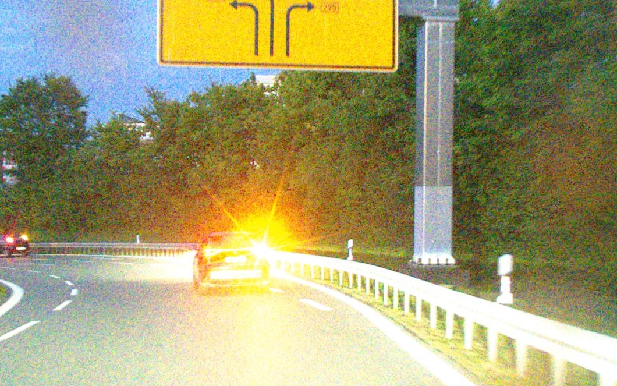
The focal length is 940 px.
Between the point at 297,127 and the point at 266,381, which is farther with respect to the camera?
the point at 297,127

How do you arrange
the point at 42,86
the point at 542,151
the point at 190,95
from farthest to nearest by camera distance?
the point at 42,86 > the point at 190,95 > the point at 542,151

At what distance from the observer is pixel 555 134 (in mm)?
23866

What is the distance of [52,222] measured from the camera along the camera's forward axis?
71069 mm

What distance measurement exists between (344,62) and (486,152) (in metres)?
4.49

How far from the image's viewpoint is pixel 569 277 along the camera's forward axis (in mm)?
21245

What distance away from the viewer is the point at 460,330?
1542 cm

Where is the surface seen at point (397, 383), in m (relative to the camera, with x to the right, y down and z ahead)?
(0.94, 1.91, 9.83)

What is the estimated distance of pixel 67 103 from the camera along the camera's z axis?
74.2 m

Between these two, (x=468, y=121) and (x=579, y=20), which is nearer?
(x=579, y=20)

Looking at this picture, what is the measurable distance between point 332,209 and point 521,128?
18721mm

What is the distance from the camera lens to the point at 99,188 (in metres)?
66.8

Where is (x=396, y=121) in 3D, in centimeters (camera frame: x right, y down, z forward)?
(317, -243, 3408)

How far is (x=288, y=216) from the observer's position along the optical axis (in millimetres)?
46736

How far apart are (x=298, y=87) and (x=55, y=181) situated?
36067 mm

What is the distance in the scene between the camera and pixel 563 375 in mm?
10544

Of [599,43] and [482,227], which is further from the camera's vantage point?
[482,227]

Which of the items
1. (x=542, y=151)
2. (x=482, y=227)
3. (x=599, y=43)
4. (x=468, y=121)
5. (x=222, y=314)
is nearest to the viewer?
(x=222, y=314)

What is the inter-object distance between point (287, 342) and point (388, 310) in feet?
18.5

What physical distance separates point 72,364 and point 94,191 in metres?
56.2

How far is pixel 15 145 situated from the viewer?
7248cm

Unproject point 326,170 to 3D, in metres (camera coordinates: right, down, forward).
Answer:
(0.76, -0.88, 39.93)

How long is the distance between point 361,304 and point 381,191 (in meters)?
15.3
